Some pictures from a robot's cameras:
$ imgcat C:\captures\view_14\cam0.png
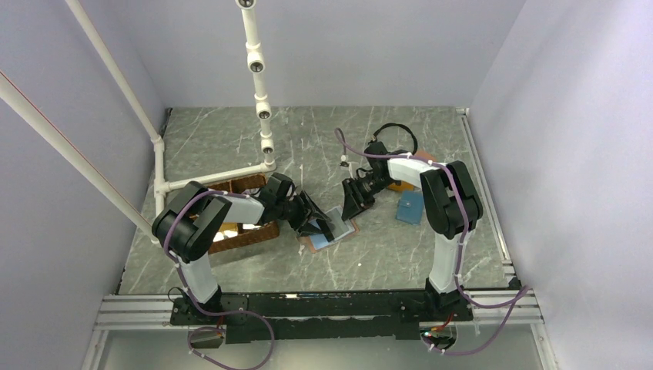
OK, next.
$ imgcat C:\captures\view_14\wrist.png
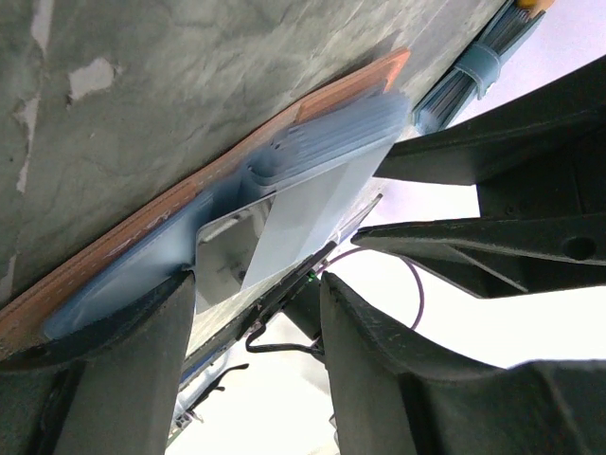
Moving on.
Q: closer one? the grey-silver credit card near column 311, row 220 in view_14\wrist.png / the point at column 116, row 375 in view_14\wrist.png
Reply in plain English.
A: the point at column 116, row 375 in view_14\wrist.png
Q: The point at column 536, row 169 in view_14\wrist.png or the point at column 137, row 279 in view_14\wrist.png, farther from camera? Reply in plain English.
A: The point at column 536, row 169 in view_14\wrist.png sits farther back.
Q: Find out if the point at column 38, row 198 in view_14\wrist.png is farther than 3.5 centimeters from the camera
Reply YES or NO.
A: YES
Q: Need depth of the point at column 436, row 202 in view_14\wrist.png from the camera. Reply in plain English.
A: Around 68.8 centimeters.
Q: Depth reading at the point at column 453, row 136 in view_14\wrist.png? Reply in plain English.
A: It's roughly 17.3 centimeters from the lens.
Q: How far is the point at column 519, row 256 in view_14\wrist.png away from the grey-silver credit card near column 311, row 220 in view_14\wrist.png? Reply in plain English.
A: I'd say 9.5 centimeters.
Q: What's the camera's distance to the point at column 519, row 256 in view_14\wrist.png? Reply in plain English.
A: Estimated at 18.3 centimeters.
